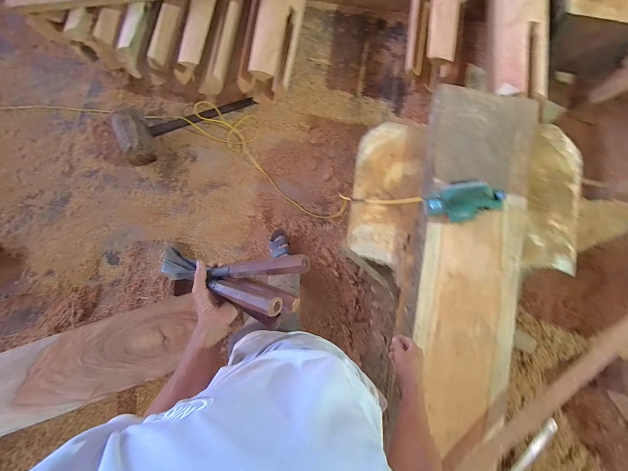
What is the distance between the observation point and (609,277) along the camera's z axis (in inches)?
53.62

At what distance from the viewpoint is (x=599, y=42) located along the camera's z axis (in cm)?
134.7

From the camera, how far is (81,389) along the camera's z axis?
37.06 inches

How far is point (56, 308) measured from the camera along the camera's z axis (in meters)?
1.412

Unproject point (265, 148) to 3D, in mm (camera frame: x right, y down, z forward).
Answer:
(-272, -483, 1517)

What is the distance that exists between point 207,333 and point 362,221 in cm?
74.5

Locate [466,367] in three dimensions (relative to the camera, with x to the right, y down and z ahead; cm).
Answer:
(52.0, 45.0, 92.7)

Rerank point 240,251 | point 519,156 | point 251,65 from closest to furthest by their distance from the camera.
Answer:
point 519,156
point 251,65
point 240,251

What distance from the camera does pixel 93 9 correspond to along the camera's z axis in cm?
134.9

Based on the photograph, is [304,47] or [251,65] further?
[304,47]

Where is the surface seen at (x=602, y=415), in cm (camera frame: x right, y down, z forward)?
(131.9, 82.4, 124.5)

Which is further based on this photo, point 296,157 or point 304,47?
point 304,47

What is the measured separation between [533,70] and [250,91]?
4.338 feet

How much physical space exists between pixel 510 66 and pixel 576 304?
1.204m

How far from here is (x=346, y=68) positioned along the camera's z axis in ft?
5.264

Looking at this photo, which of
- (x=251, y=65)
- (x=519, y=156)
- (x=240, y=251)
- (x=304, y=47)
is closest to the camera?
(x=519, y=156)

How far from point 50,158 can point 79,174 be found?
8.82 inches

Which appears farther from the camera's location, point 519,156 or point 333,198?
point 333,198

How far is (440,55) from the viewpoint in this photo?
49.49 inches

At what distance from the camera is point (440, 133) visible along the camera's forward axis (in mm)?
1115

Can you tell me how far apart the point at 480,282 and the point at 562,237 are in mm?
385

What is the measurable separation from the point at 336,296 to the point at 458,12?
1.457 meters

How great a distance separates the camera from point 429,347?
3.056 feet
